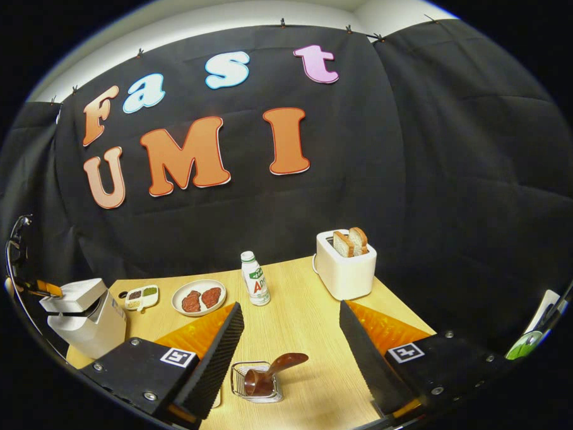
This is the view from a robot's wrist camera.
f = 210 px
Guess how far pixel (386,293) is from the lens.
Answer:
About 49.2 cm.
What's the camera-distance offset of pixel (304,73) beyond pixel (337,338)?
Answer:
About 32.5 cm.
How distant is pixel (386,293) from the wooden table at pixel (310,313)?
Answer:
About 22.7 cm.
Is pixel (370,233) or the wooden table at pixel (310,313) the nearer one?
Answer:
The wooden table at pixel (310,313).
Is pixel (305,144) out past 40 cm from the camera? Yes or no?
Answer:
Yes.
Give me the range from the camera to pixel (141,139).
Answer:
About 66.4 cm.
Checking: how far is pixel (249,148) from pixel (370,233)?
Answer:
About 74.6 cm.
Work out how far pixel (249,148) is from the camera's viewpoint.
Answer:
About 77.0 cm.
